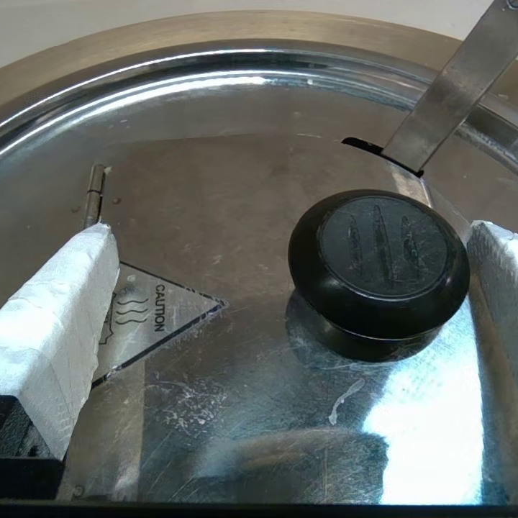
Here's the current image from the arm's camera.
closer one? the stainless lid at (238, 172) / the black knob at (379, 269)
black knob

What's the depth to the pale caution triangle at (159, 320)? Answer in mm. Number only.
125

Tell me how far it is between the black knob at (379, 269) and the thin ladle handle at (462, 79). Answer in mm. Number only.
74

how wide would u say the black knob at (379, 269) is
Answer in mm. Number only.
40

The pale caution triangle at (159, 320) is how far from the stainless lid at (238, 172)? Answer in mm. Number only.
59

